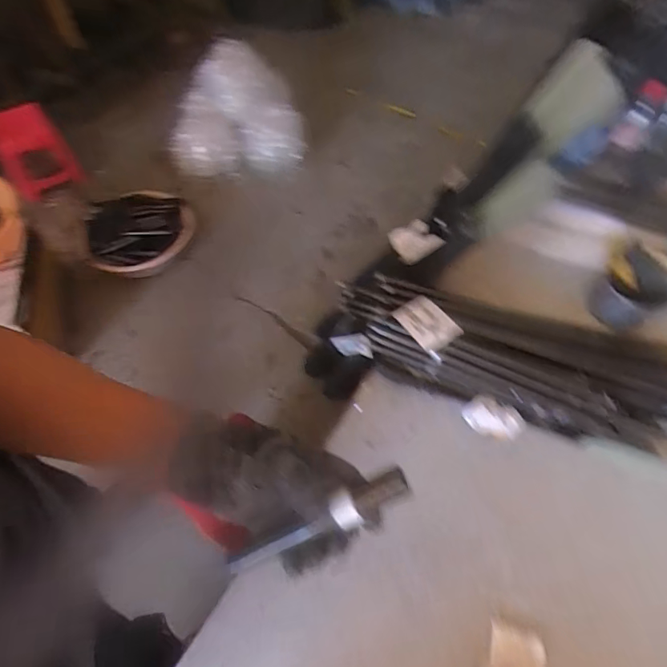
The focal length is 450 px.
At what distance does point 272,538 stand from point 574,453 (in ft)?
2.00

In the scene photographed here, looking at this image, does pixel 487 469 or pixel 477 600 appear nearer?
pixel 477 600

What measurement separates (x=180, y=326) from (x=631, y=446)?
1419mm

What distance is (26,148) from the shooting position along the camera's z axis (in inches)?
67.20

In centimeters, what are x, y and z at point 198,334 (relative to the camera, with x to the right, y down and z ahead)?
(-49.3, 0.4, 162.9)

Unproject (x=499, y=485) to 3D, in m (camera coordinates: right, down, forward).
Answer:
(0.271, 0.249, 0.732)

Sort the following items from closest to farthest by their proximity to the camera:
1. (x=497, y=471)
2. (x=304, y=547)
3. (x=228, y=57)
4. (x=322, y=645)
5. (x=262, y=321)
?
1. (x=304, y=547)
2. (x=322, y=645)
3. (x=497, y=471)
4. (x=262, y=321)
5. (x=228, y=57)

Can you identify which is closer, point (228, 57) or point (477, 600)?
point (477, 600)

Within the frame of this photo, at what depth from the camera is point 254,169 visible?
75.88 inches

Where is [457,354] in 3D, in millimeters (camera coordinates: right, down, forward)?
(221, 38, 797)

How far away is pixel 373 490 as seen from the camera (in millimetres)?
312

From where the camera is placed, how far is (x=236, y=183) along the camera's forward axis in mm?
1936

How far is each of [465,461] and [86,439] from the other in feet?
2.01

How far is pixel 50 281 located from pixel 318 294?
1.03 m

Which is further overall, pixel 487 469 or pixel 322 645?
pixel 487 469

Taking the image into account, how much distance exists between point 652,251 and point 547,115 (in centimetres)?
34.2

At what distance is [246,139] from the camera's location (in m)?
1.88

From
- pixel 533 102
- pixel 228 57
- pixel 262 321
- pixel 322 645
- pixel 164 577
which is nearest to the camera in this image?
pixel 322 645

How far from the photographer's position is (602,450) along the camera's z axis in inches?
29.12

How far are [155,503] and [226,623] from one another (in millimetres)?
421

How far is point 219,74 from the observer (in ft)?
5.97

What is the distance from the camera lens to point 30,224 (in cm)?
165.7

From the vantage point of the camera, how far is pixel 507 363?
0.80m
